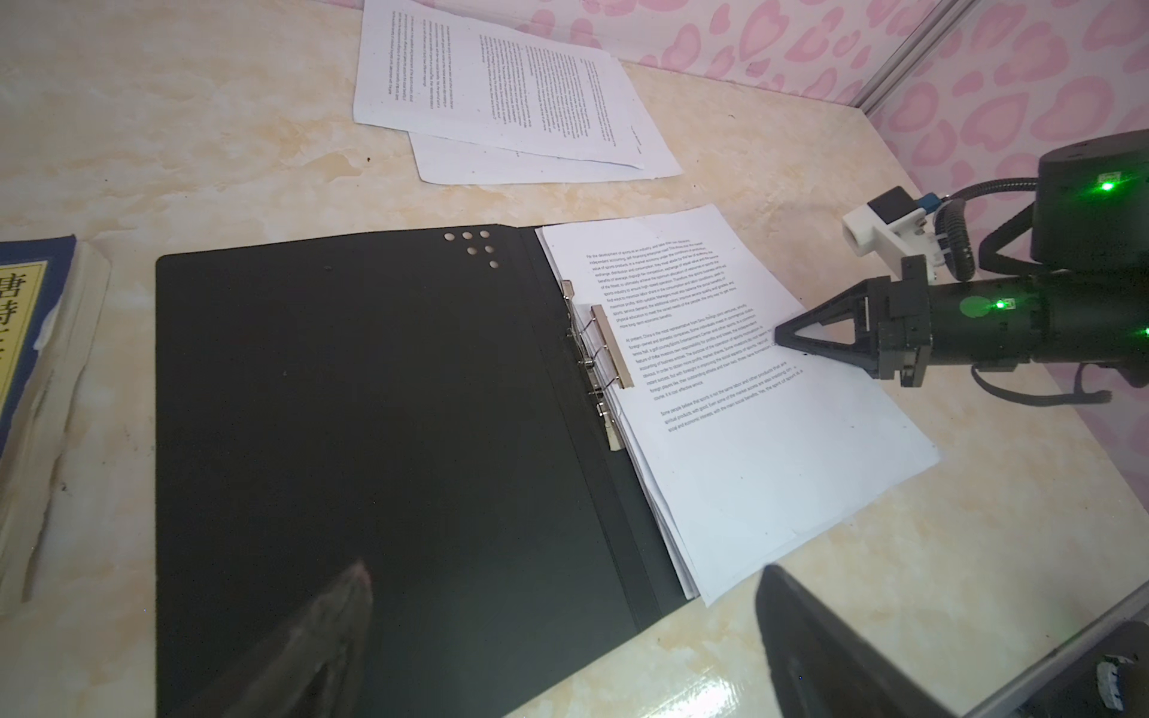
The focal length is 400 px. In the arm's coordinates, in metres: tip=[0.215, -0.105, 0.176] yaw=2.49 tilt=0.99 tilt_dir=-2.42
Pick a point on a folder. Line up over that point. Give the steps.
Folder: at (385, 414)
Where the gripper would land: (473, 592)
Error right in the picture: about -0.066 m
Error up in the picture: about 0.094 m
Picture right, in the arm's axes = (cos(yaw), sin(yaw)) = (cos(2.49), sin(2.49)) = (-0.795, 0.606)
Picture up, in the arm's axes = (-sin(yaw), cos(yaw)) = (-0.606, -0.795)
Move = error right * picture right + error up * picture up = -0.066 * (-0.795, 0.606) + 0.094 * (-0.606, -0.795) = (-0.004, -0.115) m
New position = tip + move = (0.215, -0.105) + (-0.004, -0.115) = (0.211, -0.220) m
Distance to move = sqrt((-0.004)^2 + (-0.115)^2) = 0.115 m
Already lined up (within 0.02 m)? 0.115 >= 0.02, so no
